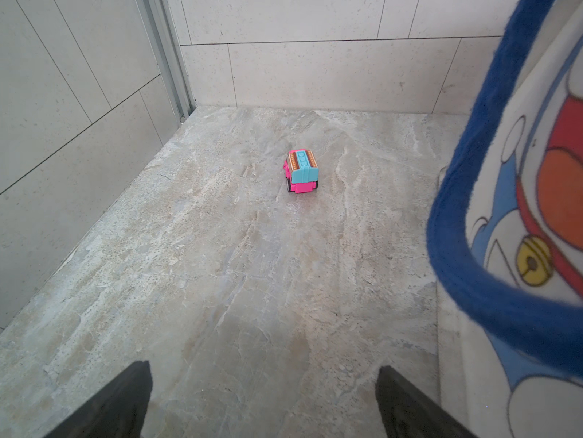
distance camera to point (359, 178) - 10.4 inches
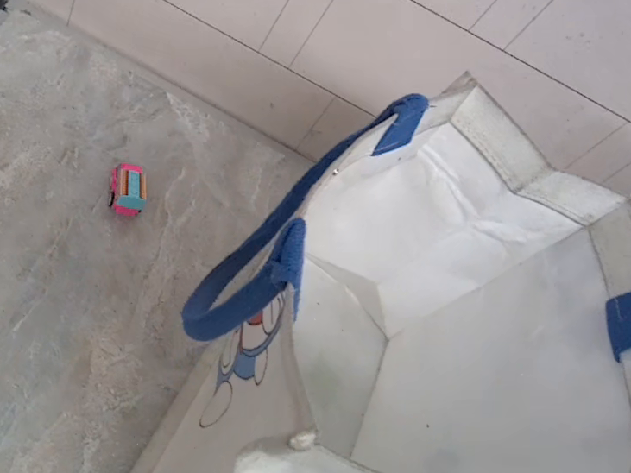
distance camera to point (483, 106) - 17.5 inches
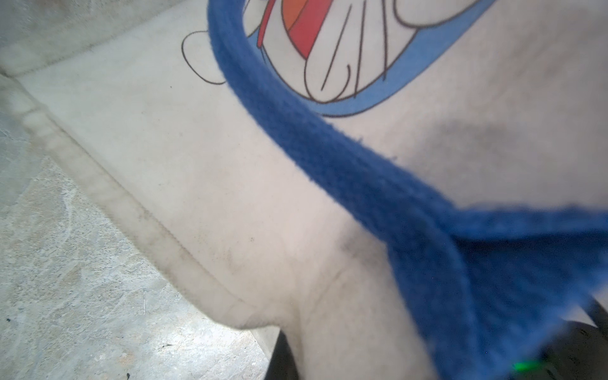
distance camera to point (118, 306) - 8.8 inches
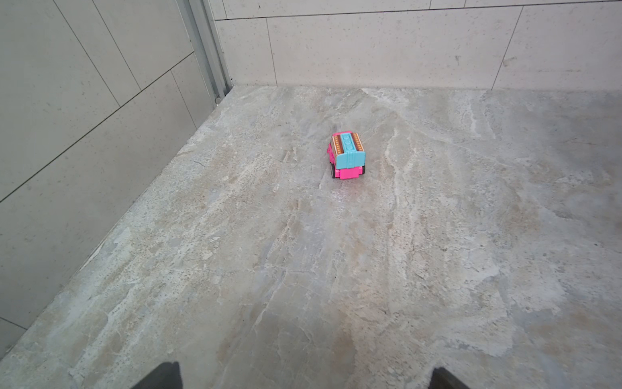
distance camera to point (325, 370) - 5.9 inches
